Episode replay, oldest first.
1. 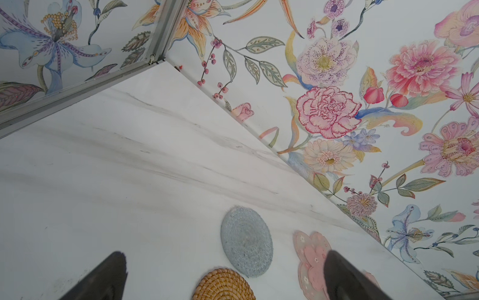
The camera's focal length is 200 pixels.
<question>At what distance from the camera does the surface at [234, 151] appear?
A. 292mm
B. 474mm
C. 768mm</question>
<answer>B. 474mm</answer>
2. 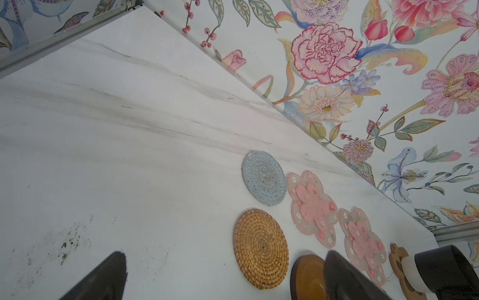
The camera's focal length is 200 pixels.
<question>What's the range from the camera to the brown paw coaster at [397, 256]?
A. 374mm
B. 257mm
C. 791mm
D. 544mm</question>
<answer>D. 544mm</answer>
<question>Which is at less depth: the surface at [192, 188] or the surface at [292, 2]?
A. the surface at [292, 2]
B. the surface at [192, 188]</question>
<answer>B. the surface at [192, 188]</answer>
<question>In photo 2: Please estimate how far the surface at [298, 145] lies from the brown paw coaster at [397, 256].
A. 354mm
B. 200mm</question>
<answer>A. 354mm</answer>
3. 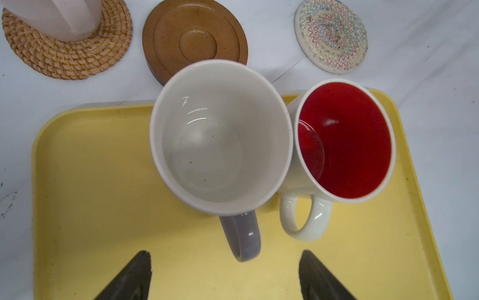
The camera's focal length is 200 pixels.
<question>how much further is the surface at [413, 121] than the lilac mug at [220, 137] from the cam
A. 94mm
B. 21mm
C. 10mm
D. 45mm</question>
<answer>A. 94mm</answer>
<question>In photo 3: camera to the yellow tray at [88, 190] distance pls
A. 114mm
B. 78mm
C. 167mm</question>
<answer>C. 167mm</answer>
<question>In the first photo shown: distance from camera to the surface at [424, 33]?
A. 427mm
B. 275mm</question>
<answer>A. 427mm</answer>
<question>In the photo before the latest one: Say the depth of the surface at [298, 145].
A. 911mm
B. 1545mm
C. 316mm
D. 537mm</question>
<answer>D. 537mm</answer>
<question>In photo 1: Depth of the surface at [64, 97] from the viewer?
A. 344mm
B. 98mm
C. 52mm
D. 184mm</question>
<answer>A. 344mm</answer>
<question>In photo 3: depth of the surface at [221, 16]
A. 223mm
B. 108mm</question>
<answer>A. 223mm</answer>
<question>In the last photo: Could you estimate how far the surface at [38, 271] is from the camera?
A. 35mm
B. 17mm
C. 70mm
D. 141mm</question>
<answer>D. 141mm</answer>
